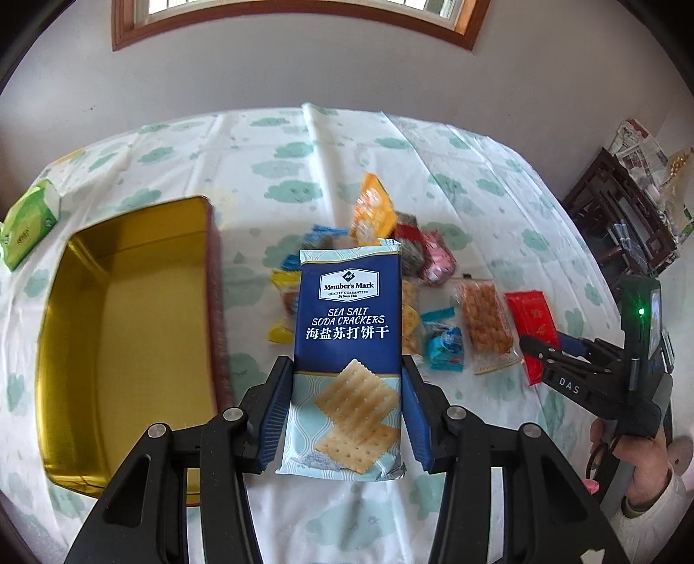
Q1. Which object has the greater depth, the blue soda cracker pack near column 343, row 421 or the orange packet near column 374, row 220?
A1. The orange packet, I'd say.

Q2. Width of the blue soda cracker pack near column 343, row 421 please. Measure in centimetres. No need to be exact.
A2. 5 centimetres wide.

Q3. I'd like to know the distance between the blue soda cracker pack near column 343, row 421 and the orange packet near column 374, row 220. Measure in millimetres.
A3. Looks like 167 millimetres.

